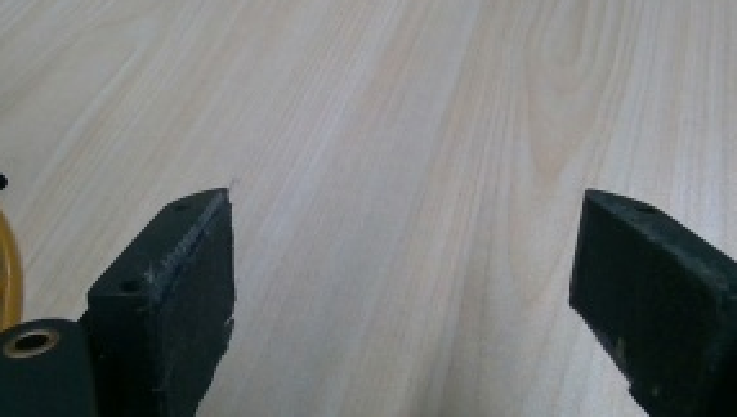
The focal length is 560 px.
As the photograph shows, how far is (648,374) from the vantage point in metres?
0.084

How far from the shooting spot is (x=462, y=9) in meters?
0.217

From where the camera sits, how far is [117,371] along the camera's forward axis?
6.7 centimetres

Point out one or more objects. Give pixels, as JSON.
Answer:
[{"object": "ring", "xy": [6, 258]}]

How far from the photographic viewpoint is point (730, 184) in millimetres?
169

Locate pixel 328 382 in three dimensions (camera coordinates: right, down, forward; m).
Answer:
(-0.010, 0.043, 0.140)

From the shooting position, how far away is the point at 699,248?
0.079 metres

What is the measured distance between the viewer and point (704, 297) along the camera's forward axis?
0.236 ft

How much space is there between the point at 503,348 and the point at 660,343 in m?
0.065

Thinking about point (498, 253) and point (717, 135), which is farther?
point (717, 135)

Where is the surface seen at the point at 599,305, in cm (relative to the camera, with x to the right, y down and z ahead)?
(3.9, 1.6, 9.7)

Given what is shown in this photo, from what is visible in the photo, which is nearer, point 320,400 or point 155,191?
point 320,400

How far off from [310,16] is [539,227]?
12.3cm

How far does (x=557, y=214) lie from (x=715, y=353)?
0.315 ft

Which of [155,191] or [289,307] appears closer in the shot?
[289,307]

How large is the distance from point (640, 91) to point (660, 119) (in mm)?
13

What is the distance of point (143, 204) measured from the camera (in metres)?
0.172

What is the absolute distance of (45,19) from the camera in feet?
0.739
